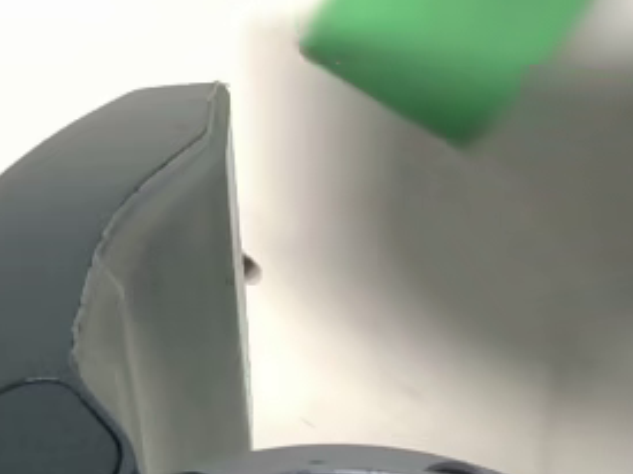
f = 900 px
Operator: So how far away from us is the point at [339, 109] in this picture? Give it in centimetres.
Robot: ~22.4 centimetres
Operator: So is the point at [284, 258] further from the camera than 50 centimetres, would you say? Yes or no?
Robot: No
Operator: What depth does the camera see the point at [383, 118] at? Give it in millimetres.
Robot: ~223 millimetres
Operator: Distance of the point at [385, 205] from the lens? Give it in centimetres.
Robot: ~23.6 centimetres
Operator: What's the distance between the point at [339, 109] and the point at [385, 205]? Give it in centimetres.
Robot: ~2.9 centimetres
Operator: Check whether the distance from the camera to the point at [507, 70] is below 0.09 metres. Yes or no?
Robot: No
